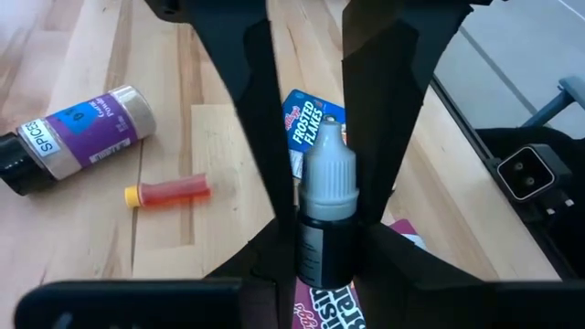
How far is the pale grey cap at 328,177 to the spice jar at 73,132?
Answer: ~229 mm
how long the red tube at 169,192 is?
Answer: ~65 mm
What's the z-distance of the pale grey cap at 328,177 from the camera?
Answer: ~78 mm
